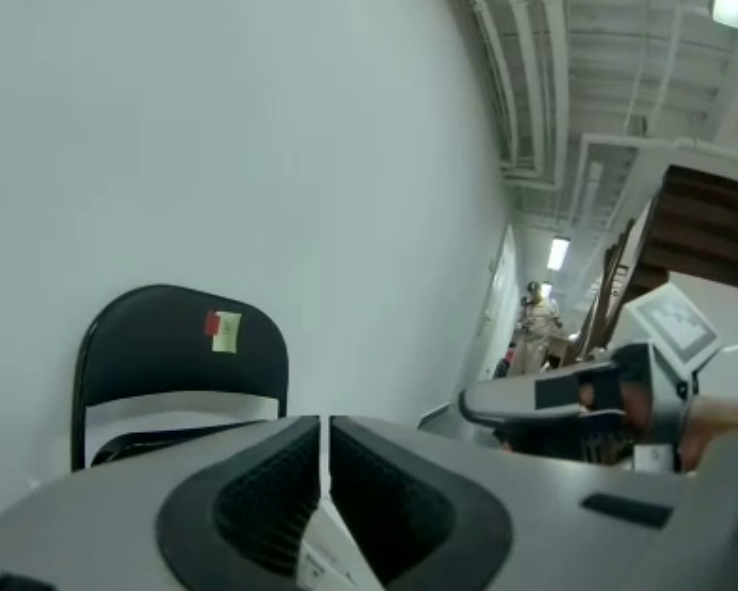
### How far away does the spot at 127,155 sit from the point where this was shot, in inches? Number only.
12.7

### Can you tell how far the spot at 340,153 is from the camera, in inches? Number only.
28.3

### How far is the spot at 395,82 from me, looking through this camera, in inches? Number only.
33.2

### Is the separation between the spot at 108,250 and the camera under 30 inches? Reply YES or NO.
YES

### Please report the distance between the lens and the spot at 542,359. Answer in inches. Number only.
146.8

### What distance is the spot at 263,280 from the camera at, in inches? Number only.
24.4

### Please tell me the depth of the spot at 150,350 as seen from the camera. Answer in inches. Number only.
15.0

